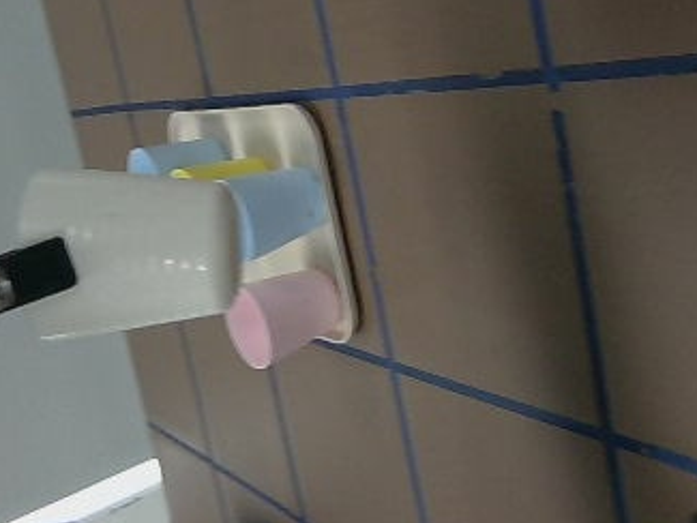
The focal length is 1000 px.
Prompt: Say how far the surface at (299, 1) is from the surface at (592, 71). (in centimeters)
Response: 31.0cm

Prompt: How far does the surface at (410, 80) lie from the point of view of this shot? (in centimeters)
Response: 71.3cm

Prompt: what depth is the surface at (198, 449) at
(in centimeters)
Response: 134.9cm

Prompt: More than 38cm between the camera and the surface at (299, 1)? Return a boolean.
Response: true

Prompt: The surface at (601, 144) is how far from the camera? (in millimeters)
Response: 583mm

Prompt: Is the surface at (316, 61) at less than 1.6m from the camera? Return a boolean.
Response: true

